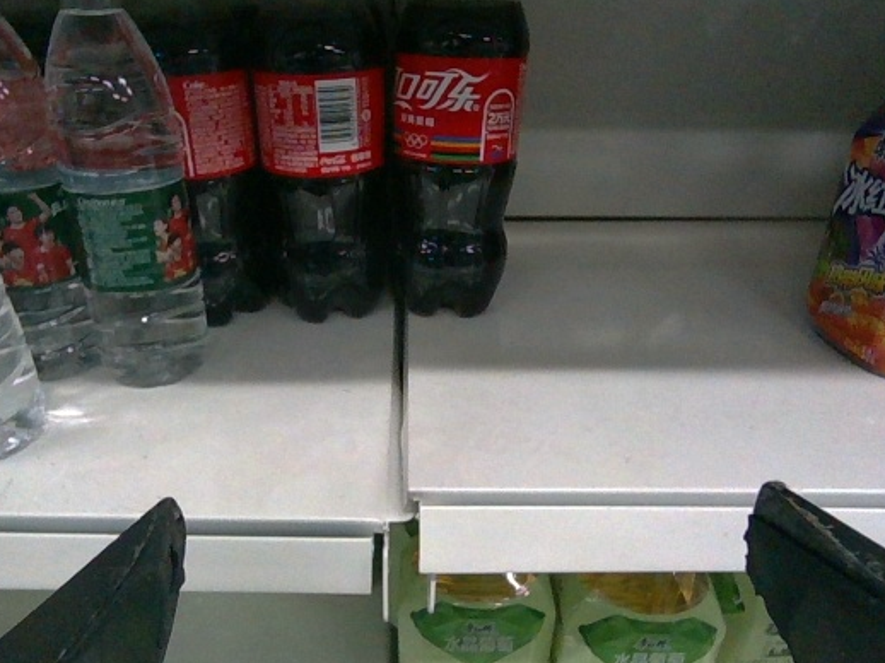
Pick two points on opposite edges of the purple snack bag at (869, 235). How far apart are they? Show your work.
Actual size ≈ 14.2 cm
Opposite edges: (869, 118), (869, 371)
Size in the image = 371 - 118 = 253 px
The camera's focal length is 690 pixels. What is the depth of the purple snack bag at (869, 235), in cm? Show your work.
Distance from the camera = focal length · actual size / size in the image = 690 · 14.2 / 253 = 38.7 cm
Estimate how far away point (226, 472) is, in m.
0.336
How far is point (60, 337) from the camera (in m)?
0.390
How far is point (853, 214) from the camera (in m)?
0.388
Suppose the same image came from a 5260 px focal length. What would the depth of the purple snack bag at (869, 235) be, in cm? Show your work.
Distance from the camera = focal length · actual size / size in the image = 5260 · 14.2 / 253 = 295.2 cm
